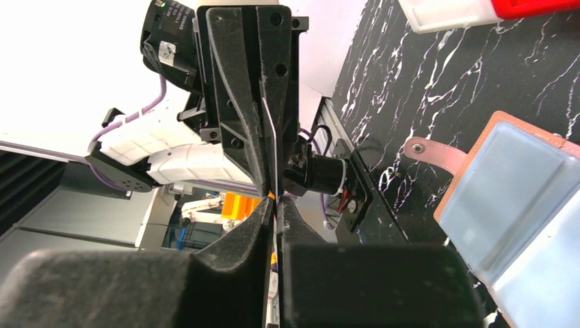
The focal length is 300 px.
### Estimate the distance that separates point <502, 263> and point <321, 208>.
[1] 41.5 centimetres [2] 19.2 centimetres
1

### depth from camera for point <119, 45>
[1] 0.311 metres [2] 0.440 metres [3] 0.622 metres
3

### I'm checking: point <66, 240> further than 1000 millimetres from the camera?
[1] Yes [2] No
1

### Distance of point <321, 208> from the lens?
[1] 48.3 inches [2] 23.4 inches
2

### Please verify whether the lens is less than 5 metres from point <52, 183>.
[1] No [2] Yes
2

